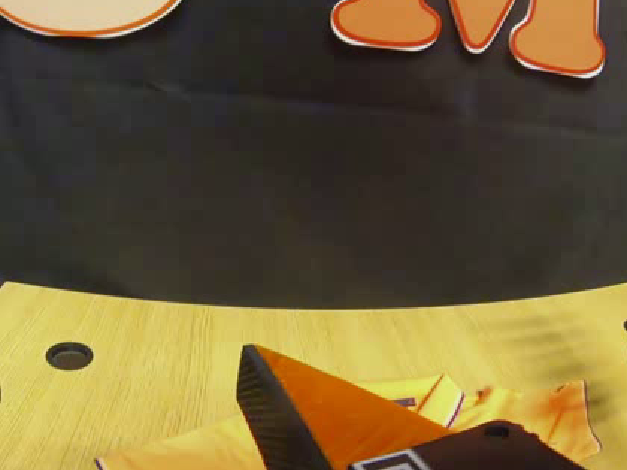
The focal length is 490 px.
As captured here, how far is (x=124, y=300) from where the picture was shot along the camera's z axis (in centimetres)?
69.5

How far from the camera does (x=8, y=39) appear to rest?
0.467 metres

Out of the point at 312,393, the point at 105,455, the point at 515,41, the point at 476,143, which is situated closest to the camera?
the point at 312,393

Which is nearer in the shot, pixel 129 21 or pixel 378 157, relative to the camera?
pixel 129 21

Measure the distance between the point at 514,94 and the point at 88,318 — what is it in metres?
0.673

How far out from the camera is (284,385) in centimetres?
13.6

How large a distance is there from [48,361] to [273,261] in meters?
0.342

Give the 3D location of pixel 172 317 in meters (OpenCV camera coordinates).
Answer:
(-0.200, 0.142, 0.684)

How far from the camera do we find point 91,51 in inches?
19.22

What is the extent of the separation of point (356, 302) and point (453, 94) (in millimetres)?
365

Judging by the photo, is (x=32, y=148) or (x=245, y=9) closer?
(x=245, y=9)

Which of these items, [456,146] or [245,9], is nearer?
[245,9]

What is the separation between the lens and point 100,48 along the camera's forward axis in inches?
19.21

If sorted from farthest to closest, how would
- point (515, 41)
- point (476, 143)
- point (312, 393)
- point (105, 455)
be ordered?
point (476, 143) > point (515, 41) > point (105, 455) > point (312, 393)

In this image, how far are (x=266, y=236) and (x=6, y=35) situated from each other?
1.537ft

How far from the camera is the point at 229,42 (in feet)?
1.626

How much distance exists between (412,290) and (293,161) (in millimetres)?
303

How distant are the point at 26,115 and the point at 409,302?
0.646m

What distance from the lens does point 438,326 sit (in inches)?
29.38

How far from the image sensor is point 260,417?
0.138 metres

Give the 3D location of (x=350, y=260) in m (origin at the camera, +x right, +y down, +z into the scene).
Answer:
(0.054, 0.041, 0.684)

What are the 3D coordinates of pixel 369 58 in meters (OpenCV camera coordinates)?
(0.076, -0.219, 0.517)

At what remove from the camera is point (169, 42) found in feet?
1.609
